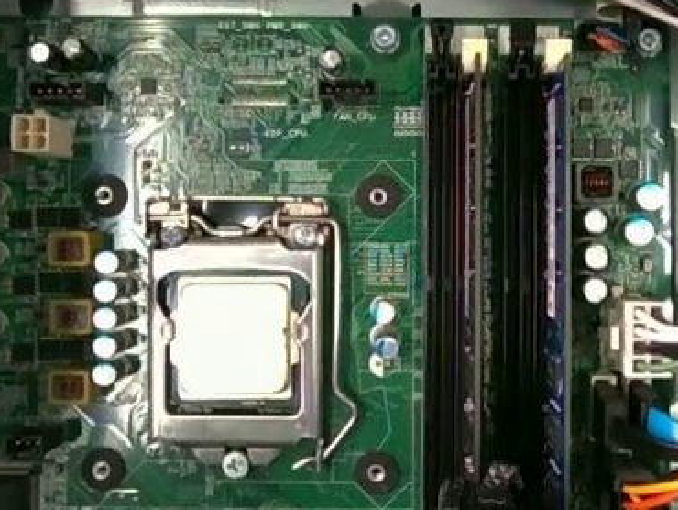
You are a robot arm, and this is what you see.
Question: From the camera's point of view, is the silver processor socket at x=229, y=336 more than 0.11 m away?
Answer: yes

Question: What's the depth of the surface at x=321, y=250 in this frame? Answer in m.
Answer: About 0.20 m from the camera.

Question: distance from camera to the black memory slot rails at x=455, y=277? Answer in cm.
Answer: Close to 19 cm.

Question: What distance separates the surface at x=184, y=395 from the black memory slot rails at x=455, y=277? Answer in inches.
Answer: About 3 in apart.

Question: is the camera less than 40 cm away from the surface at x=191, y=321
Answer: yes

